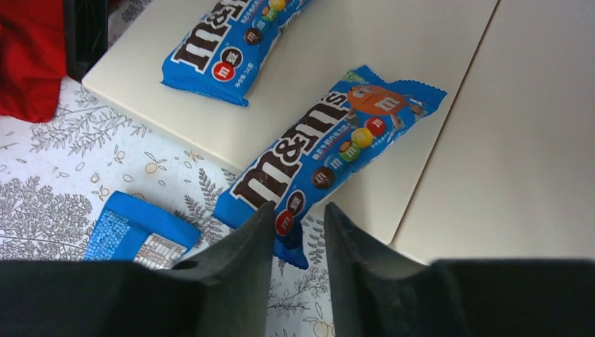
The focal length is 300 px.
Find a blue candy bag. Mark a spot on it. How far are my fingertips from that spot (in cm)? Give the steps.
Where the fingertips would meet: pixel (298, 209), depth ≈ 14.9 cm
Blue candy bag: pixel (211, 67), depth ≈ 18.4 cm
Ahead = object depth − fingertip depth = 18.4 − 14.9 = 3.5 cm
Right of the fingertips ≈ -5.3 cm
Down from the fingertips ≈ -8.2 cm
Distance = √(ahead² + right² + down²) = √(3.5² + (-5.3)² + (-8.2)²) = 10.4 cm
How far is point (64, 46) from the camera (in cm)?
22.8
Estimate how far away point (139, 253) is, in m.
0.17
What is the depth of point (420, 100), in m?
0.17
